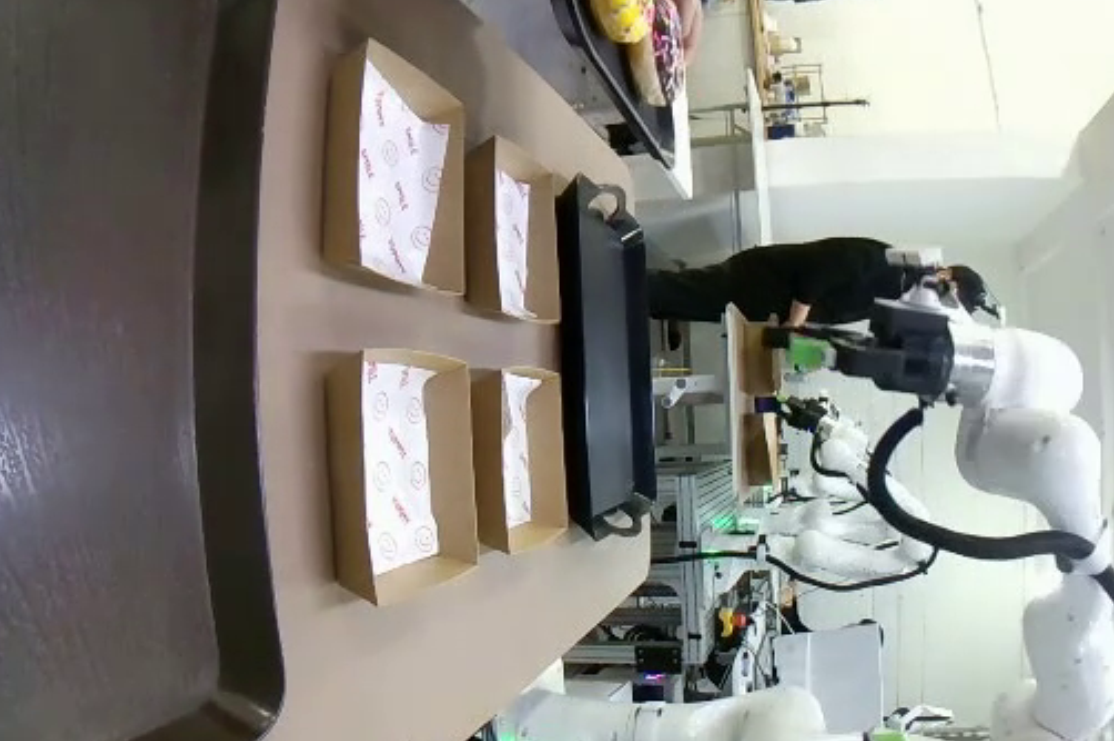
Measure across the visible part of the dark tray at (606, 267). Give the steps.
True size ≈ 41.6 cm
Edges: (599, 186), (613, 532)
Apparent size = √((613 − 599)² + (532 − 186)²) = 346 px
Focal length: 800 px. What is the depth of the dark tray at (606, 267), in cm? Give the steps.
Depth = focal length × true size ÷ apparent size = 800 × 41.6 ÷ 346 = 96.2 cm
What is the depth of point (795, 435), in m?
3.05
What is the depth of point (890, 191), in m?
4.17
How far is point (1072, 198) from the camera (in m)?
3.89
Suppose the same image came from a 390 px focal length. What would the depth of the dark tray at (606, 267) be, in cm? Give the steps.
Depth = focal length × true size ÷ apparent size = 390 × 41.6 ÷ 346 = 46.9 cm
